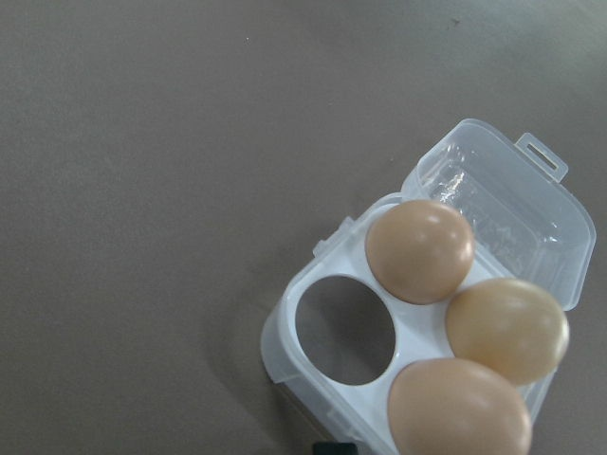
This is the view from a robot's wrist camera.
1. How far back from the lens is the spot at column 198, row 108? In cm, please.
23.5 cm.
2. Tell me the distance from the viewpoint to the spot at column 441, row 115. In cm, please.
31.0 cm.
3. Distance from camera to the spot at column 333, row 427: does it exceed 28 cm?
No.
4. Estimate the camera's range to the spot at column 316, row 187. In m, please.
0.238 m.
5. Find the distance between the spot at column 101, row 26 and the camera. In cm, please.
24.0 cm.
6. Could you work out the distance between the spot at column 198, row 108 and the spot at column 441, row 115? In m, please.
0.171 m.
